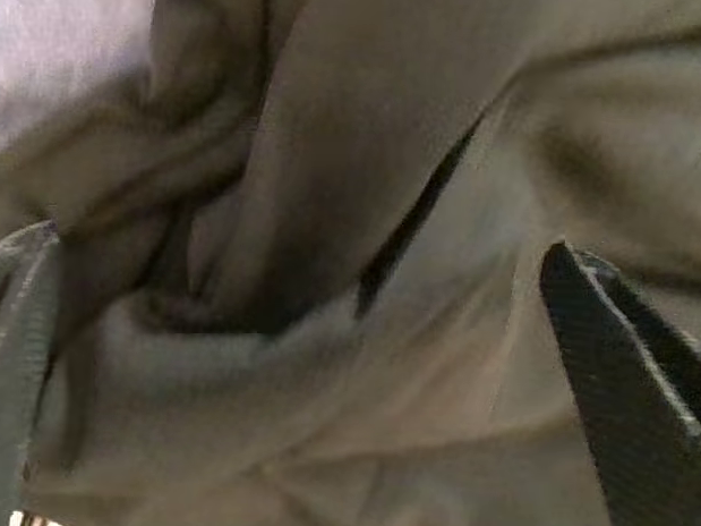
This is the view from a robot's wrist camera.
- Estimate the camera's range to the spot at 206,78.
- Around 12.1 cm.
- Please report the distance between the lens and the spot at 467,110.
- Around 11.7 cm.
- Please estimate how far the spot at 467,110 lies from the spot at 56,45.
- Around 9.7 cm.
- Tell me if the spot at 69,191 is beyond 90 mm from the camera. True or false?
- True.
